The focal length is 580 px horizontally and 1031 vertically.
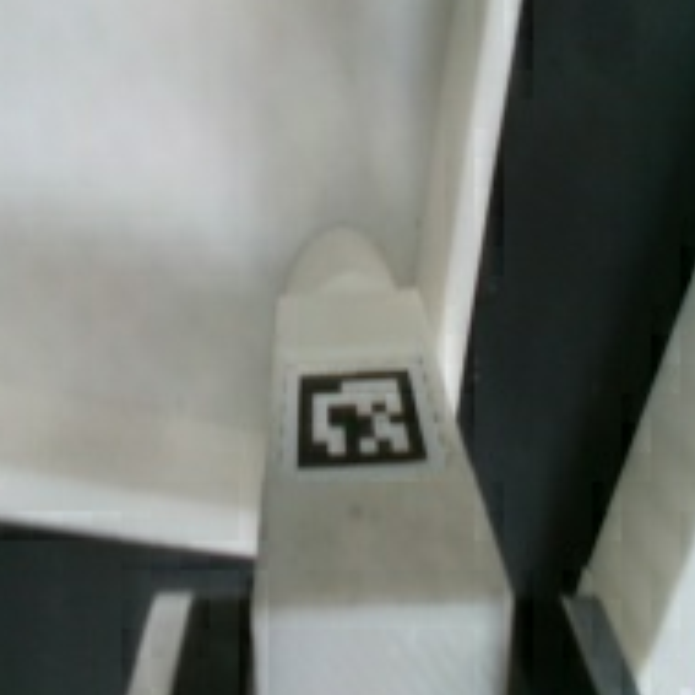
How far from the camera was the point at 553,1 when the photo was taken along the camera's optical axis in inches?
6.07

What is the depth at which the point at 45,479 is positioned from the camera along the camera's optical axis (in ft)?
0.449

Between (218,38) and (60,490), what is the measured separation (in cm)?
7.2

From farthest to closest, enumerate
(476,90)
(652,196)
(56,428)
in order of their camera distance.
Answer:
1. (652,196)
2. (56,428)
3. (476,90)

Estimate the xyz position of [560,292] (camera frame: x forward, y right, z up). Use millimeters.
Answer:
(170, 62, 9)

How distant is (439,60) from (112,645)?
0.133 meters

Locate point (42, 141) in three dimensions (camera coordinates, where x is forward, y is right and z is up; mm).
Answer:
(142, -76, 29)

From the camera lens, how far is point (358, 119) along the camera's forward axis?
0.152 metres

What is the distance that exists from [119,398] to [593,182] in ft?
0.446

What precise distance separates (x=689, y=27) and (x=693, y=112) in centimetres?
1.3

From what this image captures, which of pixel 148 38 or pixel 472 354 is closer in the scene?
pixel 148 38

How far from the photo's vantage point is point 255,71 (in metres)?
0.146

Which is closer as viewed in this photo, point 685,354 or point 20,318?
point 20,318

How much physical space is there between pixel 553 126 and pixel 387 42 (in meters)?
0.049

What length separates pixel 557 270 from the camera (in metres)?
0.169

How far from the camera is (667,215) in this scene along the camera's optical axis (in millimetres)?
170

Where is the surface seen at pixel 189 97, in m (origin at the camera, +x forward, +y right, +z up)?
(0.145, -0.040, 0.035)

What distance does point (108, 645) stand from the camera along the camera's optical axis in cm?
17.2

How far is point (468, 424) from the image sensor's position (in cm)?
17.5

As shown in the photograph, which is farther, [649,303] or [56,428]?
[649,303]

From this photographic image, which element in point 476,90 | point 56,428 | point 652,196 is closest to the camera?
point 476,90

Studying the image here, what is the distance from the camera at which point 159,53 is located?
0.142 metres

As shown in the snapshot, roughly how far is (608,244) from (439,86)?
0.058 meters
